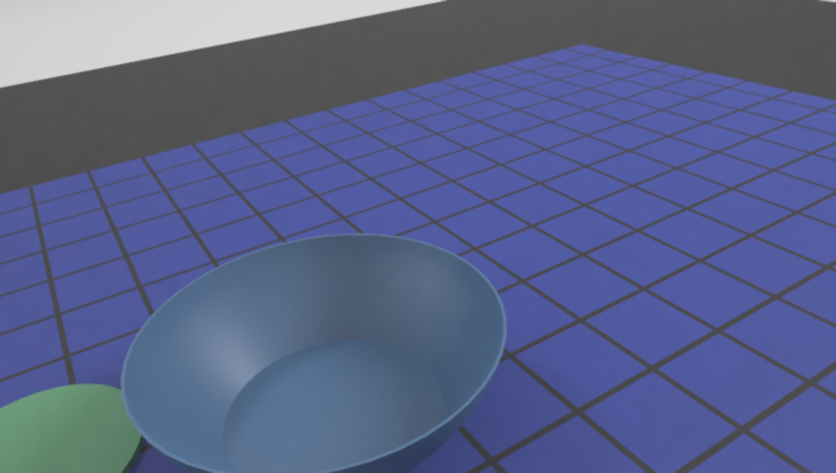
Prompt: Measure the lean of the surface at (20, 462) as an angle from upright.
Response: about 90 degrees

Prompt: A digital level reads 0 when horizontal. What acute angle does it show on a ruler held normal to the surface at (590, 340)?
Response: about 90 degrees

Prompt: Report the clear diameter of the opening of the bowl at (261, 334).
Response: about 16.0 cm

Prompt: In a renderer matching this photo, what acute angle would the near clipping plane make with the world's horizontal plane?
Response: about 61 degrees

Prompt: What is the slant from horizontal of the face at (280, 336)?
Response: about 53 degrees

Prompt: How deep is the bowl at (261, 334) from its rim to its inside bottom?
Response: about 4.9 cm

